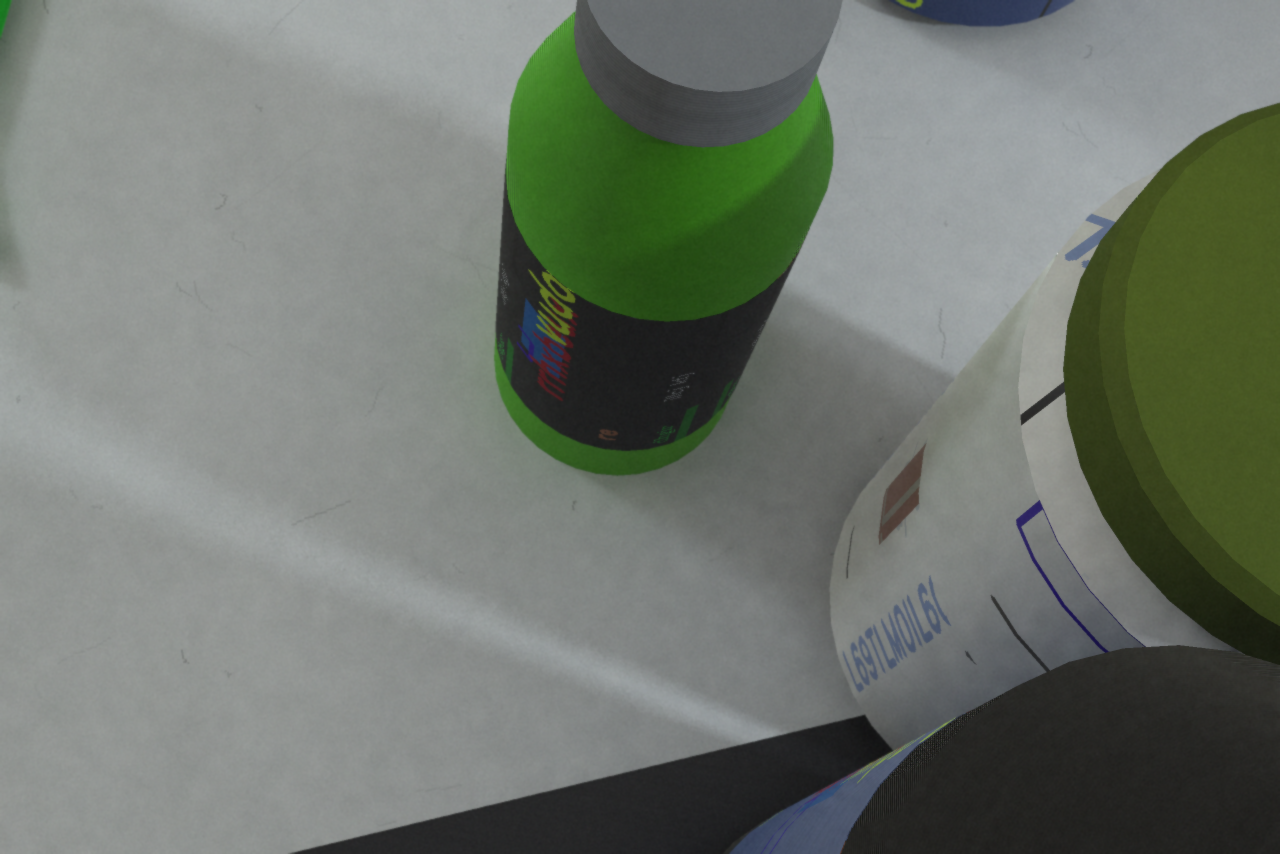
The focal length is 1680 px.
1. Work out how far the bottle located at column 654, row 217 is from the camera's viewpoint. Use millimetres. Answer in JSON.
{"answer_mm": 210}
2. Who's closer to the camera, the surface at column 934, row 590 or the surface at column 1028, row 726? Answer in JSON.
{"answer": "surface at column 1028, row 726"}
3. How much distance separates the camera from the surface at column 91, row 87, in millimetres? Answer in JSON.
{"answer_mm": 314}
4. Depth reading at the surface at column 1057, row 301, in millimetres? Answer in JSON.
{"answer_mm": 196}
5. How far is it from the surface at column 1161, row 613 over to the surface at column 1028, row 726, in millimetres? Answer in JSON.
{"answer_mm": 45}
